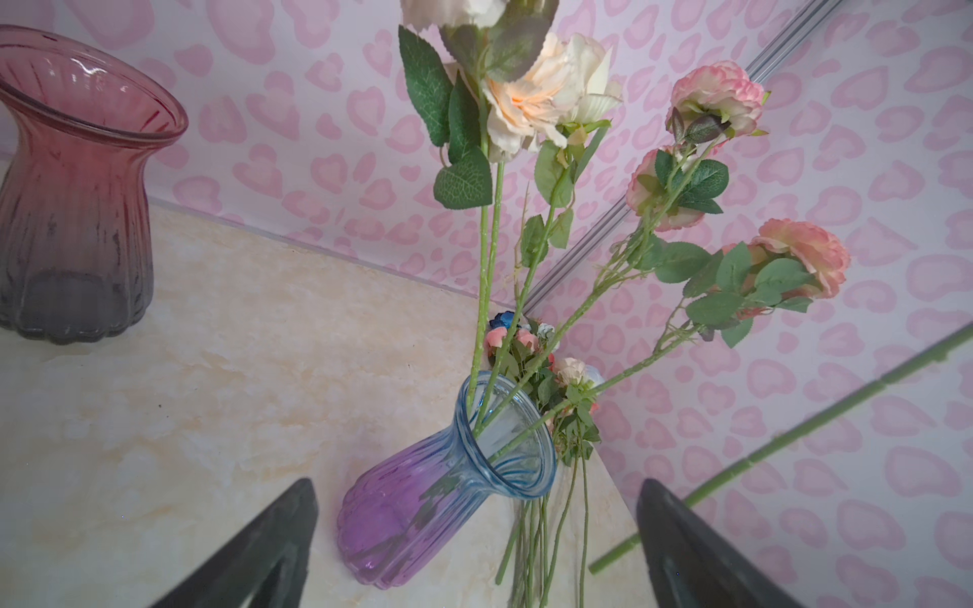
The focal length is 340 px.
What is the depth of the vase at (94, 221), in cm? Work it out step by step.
Physical size ≈ 22.7 cm
Edges: (94, 48), (94, 340)
Size in pixels = 340 - 48 = 292 px
Distance = focal length × physical size / size in pixels = 340 × 22.7 / 292 = 26.4 cm
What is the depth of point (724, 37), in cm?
65.7
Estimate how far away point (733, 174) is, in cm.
73.3
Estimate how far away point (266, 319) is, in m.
0.450
